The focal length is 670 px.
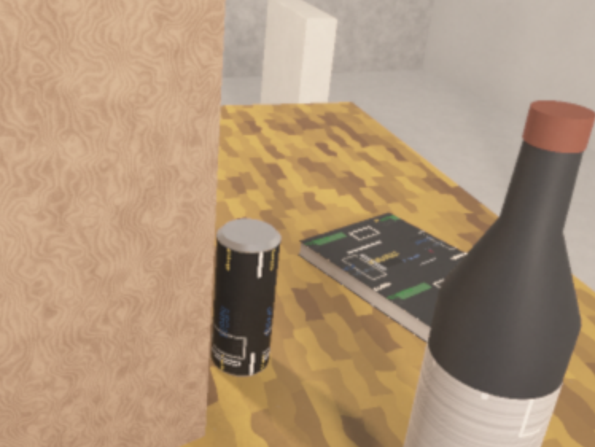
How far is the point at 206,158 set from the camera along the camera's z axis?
41.6 cm

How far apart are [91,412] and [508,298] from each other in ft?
0.904

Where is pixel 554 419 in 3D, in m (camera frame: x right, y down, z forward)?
(0.212, 0.163, 0.598)

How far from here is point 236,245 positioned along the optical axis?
1.755ft

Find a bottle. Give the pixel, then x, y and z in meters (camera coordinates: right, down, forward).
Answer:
[493,361], at (0.103, 0.073, 0.374)

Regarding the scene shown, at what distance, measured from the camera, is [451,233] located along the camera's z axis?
887mm

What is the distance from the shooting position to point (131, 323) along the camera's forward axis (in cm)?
43.5

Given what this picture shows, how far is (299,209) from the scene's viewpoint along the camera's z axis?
2.974 ft

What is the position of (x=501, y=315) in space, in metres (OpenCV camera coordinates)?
(0.105, 0.048, 0.367)

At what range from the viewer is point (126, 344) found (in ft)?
1.445

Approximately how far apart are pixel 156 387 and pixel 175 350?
0.031 meters

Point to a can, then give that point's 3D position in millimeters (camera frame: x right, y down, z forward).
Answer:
(244, 296), at (-45, 60, 552)

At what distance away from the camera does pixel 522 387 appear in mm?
379

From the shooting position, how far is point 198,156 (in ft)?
1.352
